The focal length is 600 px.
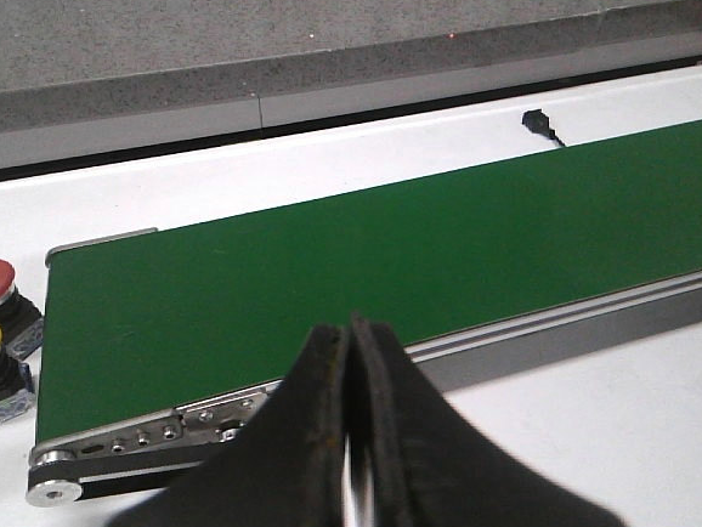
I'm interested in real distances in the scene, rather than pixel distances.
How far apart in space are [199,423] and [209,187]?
0.934ft

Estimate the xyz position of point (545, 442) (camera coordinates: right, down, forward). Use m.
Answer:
(0.132, 0.121, 0.418)

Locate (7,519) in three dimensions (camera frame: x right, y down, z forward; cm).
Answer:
(-21.1, 15.7, 37.9)

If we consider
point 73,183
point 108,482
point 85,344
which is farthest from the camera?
point 73,183

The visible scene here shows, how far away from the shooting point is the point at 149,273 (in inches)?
16.58

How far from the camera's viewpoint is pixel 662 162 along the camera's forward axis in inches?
19.94

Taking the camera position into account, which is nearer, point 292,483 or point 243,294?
point 292,483

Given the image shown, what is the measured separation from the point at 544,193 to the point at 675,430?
19.1cm

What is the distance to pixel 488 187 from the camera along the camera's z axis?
1.583 ft

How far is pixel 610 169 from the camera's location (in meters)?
0.50

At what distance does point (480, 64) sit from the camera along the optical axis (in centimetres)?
63.6

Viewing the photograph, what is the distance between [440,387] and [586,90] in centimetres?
43.9

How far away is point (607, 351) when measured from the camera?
46.4 cm

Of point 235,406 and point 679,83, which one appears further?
point 679,83

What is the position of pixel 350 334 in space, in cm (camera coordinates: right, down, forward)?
(0.0, 1.3, 11.1)

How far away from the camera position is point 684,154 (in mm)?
512

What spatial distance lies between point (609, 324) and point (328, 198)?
0.742ft

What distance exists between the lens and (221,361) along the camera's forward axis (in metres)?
0.38

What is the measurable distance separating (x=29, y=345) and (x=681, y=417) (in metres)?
0.47

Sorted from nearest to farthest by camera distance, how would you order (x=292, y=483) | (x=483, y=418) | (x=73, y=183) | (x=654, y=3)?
(x=292, y=483) < (x=483, y=418) < (x=73, y=183) < (x=654, y=3)

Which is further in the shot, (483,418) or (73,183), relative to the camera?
(73,183)

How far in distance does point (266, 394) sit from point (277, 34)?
0.39m

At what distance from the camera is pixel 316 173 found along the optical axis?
0.60 m
